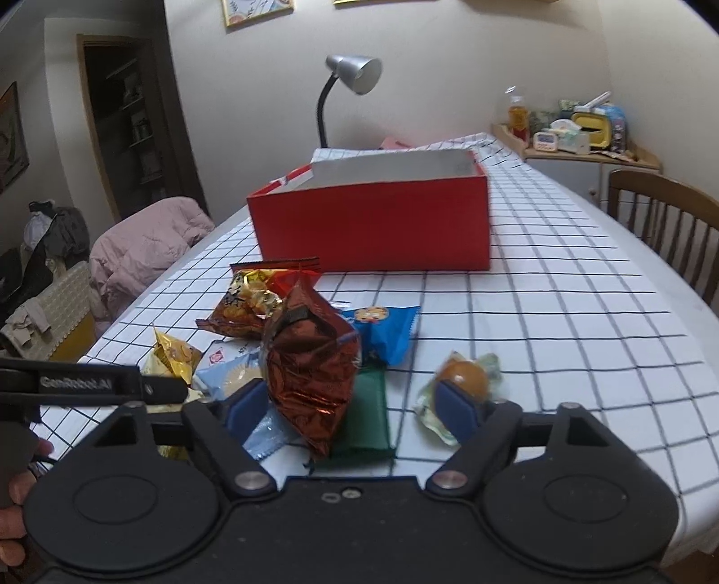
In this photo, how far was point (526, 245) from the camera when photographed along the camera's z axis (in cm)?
39.4

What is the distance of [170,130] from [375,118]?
2145 mm

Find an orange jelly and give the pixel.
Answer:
[463,382]

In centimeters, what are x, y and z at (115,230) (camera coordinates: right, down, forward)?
(-89.2, -28.4, 100.2)

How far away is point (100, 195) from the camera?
1.681m

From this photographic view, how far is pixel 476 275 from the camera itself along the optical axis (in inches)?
13.80

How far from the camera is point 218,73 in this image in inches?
42.15

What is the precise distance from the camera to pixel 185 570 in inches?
1.27

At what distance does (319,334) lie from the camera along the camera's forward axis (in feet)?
0.548

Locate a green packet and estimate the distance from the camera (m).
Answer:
(369, 413), 0.204 m

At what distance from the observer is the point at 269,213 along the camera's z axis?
1.244ft

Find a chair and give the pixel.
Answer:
(665, 216)

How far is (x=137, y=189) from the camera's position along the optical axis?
9.647 feet

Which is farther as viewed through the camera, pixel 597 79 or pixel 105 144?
pixel 105 144

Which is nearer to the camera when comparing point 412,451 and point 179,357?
point 412,451

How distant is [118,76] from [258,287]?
146.71 inches

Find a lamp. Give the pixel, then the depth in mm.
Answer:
(355, 74), 822 mm

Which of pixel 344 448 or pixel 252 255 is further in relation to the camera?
pixel 252 255

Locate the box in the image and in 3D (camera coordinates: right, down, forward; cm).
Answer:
(373,225), at (2.2, -8.7, 35.6)

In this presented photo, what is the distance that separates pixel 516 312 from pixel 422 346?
0.100m

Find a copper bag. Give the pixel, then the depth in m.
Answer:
[310, 369], 0.177 m

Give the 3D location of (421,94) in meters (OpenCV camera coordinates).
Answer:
(0.254, -0.796, 1.060)

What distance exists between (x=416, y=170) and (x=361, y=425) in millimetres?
435
